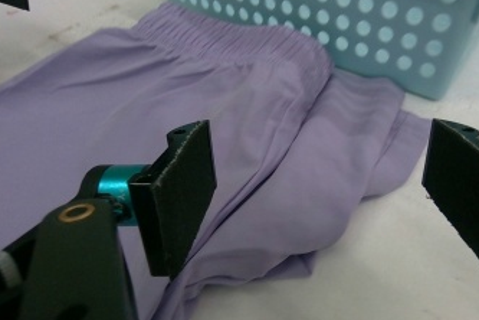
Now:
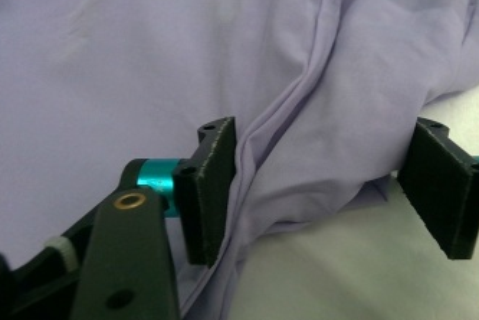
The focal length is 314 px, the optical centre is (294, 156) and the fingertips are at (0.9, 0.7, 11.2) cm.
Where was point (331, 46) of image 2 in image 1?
[284, 152]
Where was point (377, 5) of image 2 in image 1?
[323, 126]
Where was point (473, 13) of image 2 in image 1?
[394, 137]
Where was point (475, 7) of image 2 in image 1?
[396, 133]
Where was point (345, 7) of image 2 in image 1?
[302, 124]
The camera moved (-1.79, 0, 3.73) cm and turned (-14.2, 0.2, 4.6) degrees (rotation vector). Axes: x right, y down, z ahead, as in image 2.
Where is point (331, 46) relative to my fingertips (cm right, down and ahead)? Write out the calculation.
Same point in image 1: (284, 152)
Lens distortion: small
Corrected for the turn = (284, 152) rotated by (14.2, -0.2, -4.6) degrees = (279, 73)
Disparity in x = 279 - 331 = -52 px
Pixels from centre = 279 - 294 = -15 px
Depth = (focal length × move right - pixels from centre × move ahead) / disparity = (314 × (-1.79) - (-15) × 3.73) / (-52) = (-562.06 - (-55.95)) / (-52) = -506.11 / (-52) = 9.7 cm
Right of the camera = (x - centre x) × depth / focal length = (331 - 294) × 9.7 / 314 = 1.1 cm
Down from the camera = (y - centre y) × depth / focal length = (46 - 156) × 9.7 / 314 = -3.4 cm
From the fingertips = (right, down, depth) - fingertips = (1.1, -3.4, 9.7) - (0.9, 0.7, 11.2) = (0.2, -4.1, -1.5) cm
Between the fingers? no
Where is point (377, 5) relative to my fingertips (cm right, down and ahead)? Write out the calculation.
Same point in image 1: (323, 126)
Lens distortion: small
Corrected for the turn = (323, 126) rotated by (14.2, -0.2, -4.6) degrees = (318, 42)
Disparity in x = 318 - 377 = -59 px
Pixels from centre = 318 - 294 = 24 px
Depth = (focal length × move right - pixels from centre × move ahead) / disparity = (314 × (-1.79) - 24 × 3.73) / (-59) = (-562.06 - 89.52) / (-59) = -651.58 / (-59) = 11.0 cm
Right of the camera = (x - centre x) × depth / focal length = (377 - 294) × 11.0 / 314 = 2.9 cm
Down from the camera = (y - centre y) × depth / focal length = (5 - 156) × 11.0 / 314 = -5.3 cm
From the fingertips = (right, down, depth) - fingertips = (2.9, -5.3, 11.0) - (0.9, 0.7, 11.2) = (2.0, -6.0, -0.2) cm
Between the fingers? no
